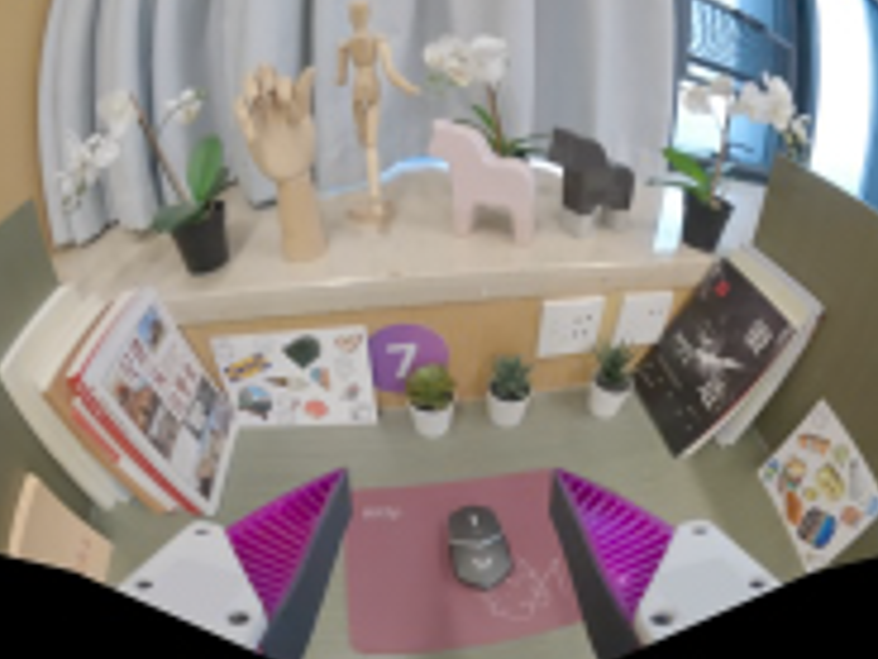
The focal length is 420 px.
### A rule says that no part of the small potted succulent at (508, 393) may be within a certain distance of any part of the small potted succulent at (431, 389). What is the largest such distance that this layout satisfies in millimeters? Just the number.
48

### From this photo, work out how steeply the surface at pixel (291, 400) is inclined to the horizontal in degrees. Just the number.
81

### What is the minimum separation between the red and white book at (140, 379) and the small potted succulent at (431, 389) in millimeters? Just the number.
252

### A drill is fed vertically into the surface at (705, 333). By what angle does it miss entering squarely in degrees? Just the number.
62

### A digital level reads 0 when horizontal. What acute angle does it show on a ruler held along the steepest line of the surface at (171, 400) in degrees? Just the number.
77

